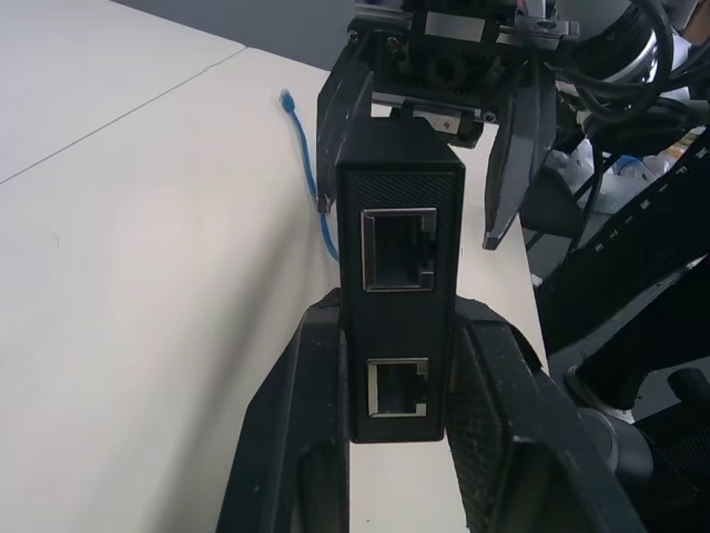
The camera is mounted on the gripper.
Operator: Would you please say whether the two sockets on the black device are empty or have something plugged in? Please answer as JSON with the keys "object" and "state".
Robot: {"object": "two sockets on the black device", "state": "empty"}
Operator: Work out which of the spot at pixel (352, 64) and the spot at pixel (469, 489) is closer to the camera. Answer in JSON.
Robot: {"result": "spot at pixel (469, 489)"}
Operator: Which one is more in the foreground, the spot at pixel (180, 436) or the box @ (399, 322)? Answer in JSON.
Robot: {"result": "box @ (399, 322)"}
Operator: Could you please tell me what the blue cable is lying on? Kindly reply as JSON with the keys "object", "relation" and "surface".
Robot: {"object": "blue cable", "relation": "on", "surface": "white tabletop"}
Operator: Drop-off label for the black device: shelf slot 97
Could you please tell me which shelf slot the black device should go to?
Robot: Shelf slot 97.
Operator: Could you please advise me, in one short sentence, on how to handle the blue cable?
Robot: Please grip it gently near its plug and avoid bending it sharply.
